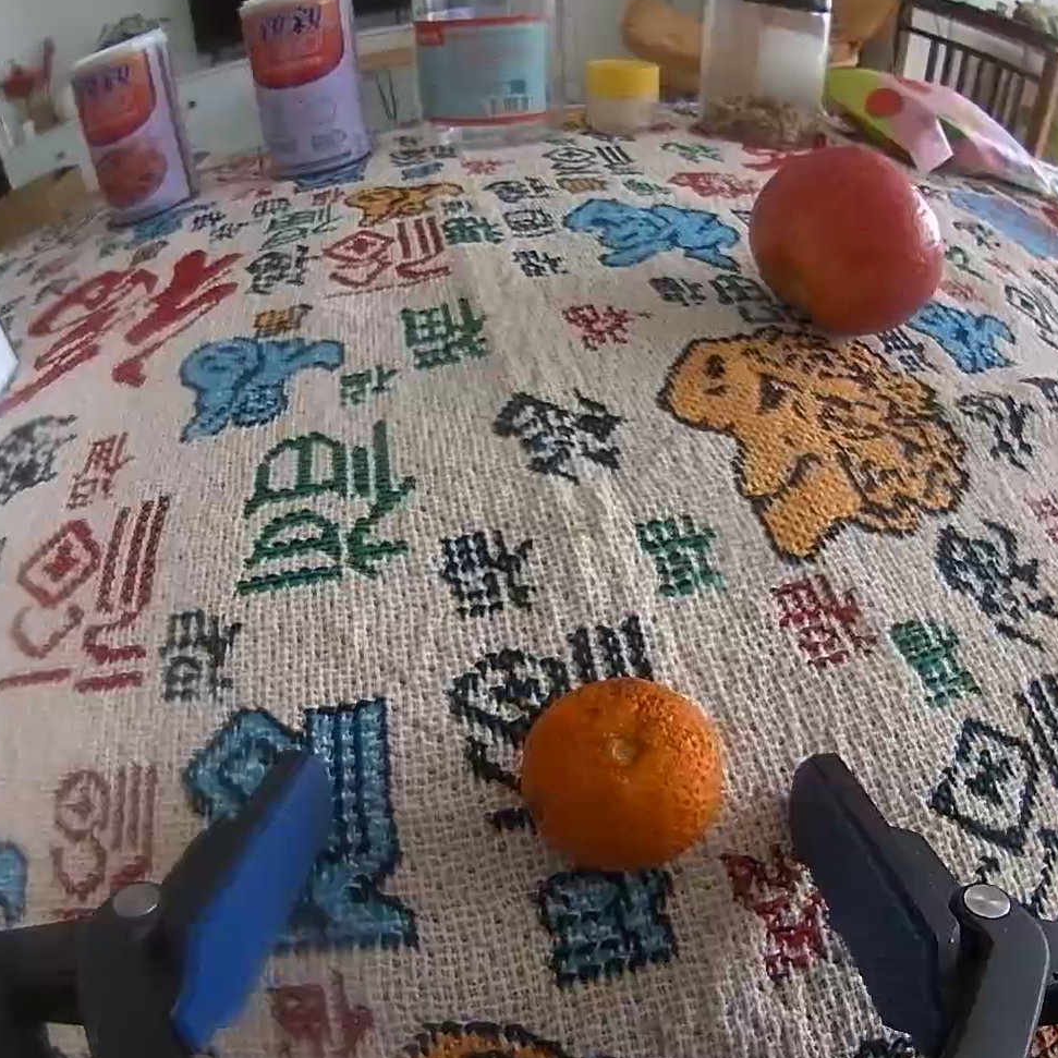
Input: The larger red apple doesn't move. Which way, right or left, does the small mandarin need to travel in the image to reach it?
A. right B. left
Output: A.
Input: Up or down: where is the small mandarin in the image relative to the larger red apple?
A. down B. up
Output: A.
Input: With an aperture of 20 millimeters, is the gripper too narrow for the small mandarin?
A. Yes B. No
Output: A.
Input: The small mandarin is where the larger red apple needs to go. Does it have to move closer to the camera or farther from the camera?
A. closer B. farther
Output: A.
